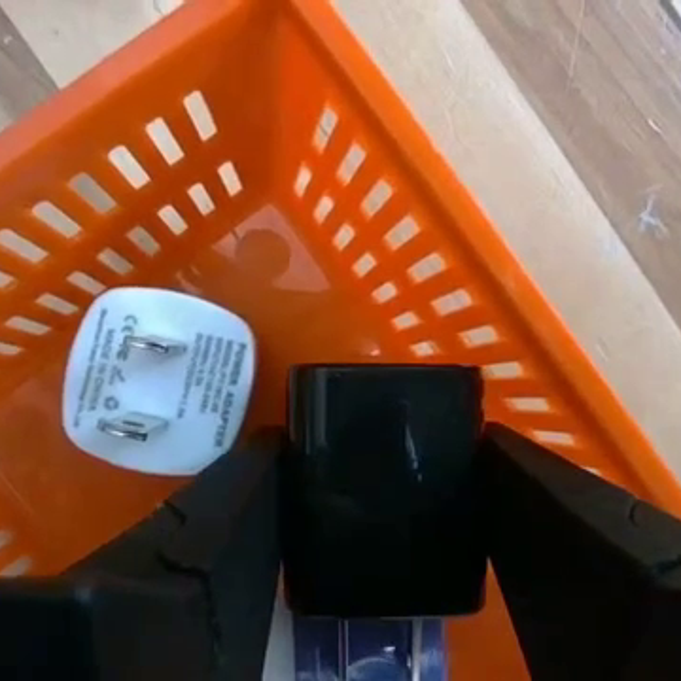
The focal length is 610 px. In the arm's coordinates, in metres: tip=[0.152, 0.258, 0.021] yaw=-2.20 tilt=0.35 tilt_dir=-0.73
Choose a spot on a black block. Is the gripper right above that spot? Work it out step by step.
Black block: at (388, 471)
Going straight down, the gripper lands at: (394, 447)
Gap right in the picture ≈ -0.003 m
Gap up in the picture ≈ -0.001 m
Picture right, in the arm's axes = (cos(yaw), sin(yaw)) = (cos(-2.20), sin(-2.20)) = (-0.589, -0.808)
Picture up, in the arm's axes = (-sin(yaw), cos(yaw)) = (0.808, -0.589)
Move = gap right × picture right + gap up × picture up = -0.003 × (-0.589, -0.808) + (-0.001) × (0.808, -0.589) = (0.001, 0.003) m
New position = tip + move = (0.152, 0.258) + (0.001, 0.003) = (0.153, 0.261) m
Length of the move = √(0.001² + 0.003²) = 0.003 m
Lined up (within 0.02 m)? 0.003 < 0.02, so yes
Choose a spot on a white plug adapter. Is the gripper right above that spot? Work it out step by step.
White plug adapter: at (159, 386)
Going straight down, the gripper lands at: (394, 447)
Gap right in the picture ≈ -0.040 m
Gap up in the picture ≈ 0.011 m
Picture right, in the arm's axes = (cos(yaw), sin(yaw)) = (cos(-2.20), sin(-2.20)) = (-0.589, -0.808)
Picture up, in the arm's axes = (-sin(yaw), cos(yaw)) = (0.808, -0.589)
Move = gap right × picture right + gap up × picture up = -0.040 × (-0.589, -0.808) + 0.011 × (0.808, -0.589) = (0.032, 0.026) m
New position = tip + move = (0.152, 0.258) + (0.032, 0.026) = (0.184, 0.284) m
Length of the move = √(0.032² + 0.026²) = 0.041 m
Lined up (within 0.02 m)? 0.041 ≥ 0.02, so no
